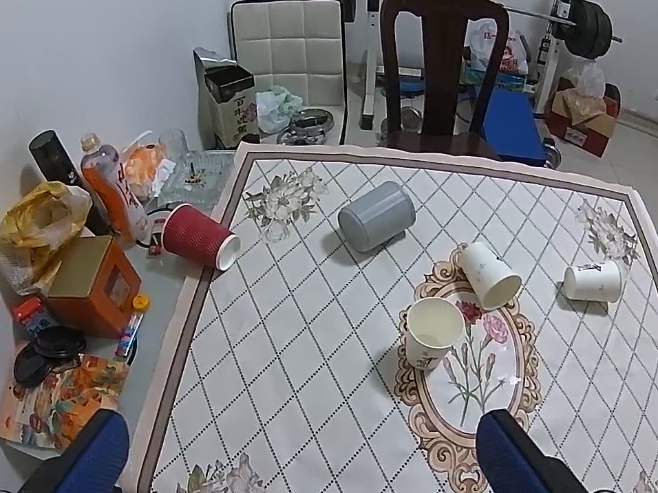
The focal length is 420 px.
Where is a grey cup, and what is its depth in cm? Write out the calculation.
Location: (375, 216)
Edges: (363, 194), (390, 241)
Span in pixels = √((390 − 363)² + (241 − 194)²) = 54 px
Physical span ≈ 8.4 cm
Depth = focal length × physical span ÷ span in pixels = 420 × 8.4 ÷ 54 = 65.3 cm
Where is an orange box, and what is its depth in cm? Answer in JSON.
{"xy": [94, 285], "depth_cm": 54.7}
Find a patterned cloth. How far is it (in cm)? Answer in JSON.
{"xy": [296, 370], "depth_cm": 57.2}
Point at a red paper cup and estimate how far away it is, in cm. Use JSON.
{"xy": [198, 235], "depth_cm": 64.1}
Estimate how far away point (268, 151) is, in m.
0.85
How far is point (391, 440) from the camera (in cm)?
50.4
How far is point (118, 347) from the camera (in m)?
0.61
